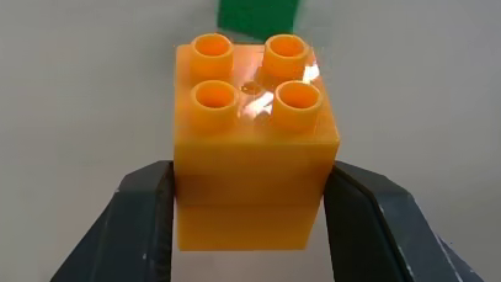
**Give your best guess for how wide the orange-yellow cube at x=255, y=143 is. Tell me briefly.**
The real width of the orange-yellow cube at x=255, y=143 is roughly 31 millimetres.

